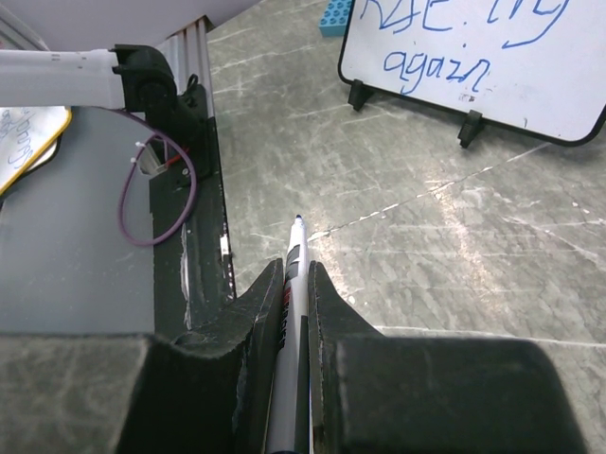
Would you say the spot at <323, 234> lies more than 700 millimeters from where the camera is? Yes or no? no
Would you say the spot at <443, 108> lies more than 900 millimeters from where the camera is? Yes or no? no
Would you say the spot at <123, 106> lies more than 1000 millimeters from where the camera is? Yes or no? no
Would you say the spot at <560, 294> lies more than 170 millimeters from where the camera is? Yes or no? yes
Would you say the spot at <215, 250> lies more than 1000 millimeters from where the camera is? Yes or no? no
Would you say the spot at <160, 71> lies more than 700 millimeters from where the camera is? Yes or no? no
